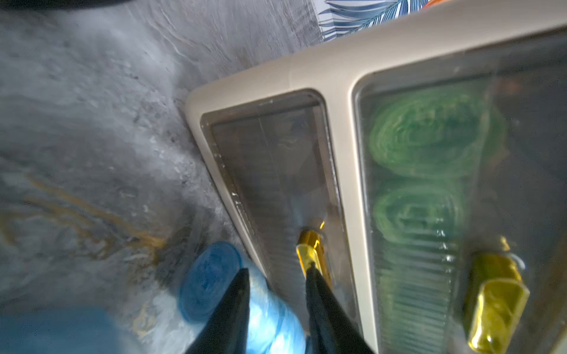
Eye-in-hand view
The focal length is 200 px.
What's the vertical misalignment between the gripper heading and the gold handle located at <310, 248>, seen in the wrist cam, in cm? Up by 1.0 cm
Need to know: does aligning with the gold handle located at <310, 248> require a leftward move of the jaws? No
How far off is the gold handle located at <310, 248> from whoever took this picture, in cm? 9.9 cm
